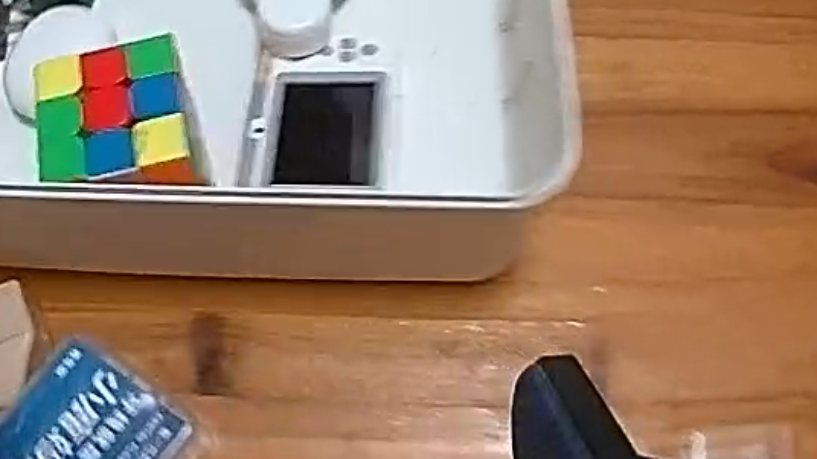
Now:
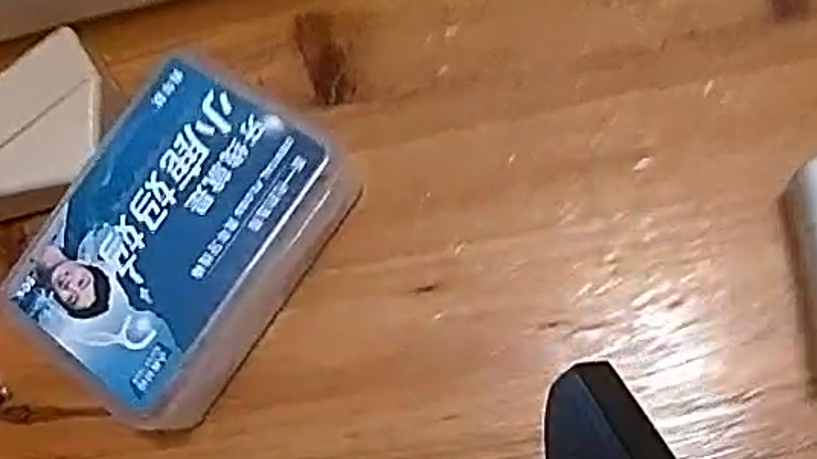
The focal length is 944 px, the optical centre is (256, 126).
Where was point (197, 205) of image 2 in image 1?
[88, 457]
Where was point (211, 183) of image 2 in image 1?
[99, 442]
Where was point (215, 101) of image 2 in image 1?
[104, 378]
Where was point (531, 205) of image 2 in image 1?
out of view
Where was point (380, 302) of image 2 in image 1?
out of view
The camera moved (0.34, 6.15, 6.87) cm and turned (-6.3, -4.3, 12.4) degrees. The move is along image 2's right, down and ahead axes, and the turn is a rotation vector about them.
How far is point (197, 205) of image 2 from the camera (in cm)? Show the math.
Match in image 1: (88, 457)
Lens distortion: too large to triangulate
Estimated depth ≈ 22.3 cm
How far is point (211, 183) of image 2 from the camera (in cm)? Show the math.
Match in image 1: (99, 442)
Lens distortion: too large to triangulate
Estimated depth ≈ 22.4 cm
